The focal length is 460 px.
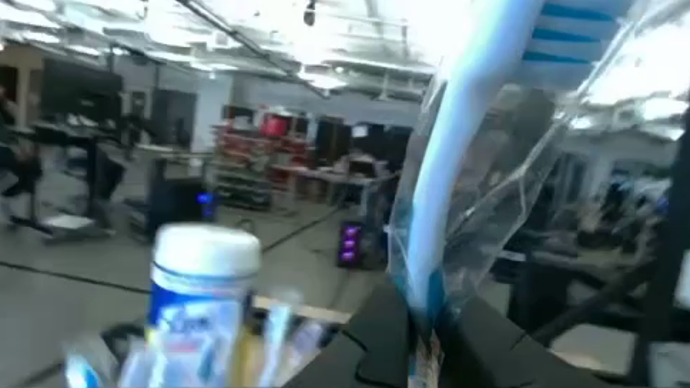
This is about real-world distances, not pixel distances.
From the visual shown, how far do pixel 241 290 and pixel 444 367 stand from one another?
0.423m

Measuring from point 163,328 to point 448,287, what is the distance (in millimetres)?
438

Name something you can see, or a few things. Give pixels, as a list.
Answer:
- brush [465, 139]

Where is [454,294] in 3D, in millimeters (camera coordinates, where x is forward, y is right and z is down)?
(91, 22, 20)

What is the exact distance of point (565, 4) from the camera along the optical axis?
0.242 feet

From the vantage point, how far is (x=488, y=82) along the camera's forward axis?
0.080 metres

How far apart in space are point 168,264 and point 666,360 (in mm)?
692

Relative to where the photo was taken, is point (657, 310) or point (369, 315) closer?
point (369, 315)

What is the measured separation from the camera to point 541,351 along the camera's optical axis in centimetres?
6.6

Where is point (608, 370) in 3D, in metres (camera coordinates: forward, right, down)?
(0.647, 0.391, 0.262)

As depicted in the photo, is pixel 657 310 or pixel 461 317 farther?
pixel 657 310

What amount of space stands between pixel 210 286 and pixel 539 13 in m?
0.436

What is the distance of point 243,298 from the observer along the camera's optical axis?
490 millimetres

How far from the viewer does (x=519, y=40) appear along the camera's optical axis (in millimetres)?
76

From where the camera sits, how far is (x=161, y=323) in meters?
0.466

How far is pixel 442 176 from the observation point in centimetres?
8.8

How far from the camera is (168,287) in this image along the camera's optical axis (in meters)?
0.459
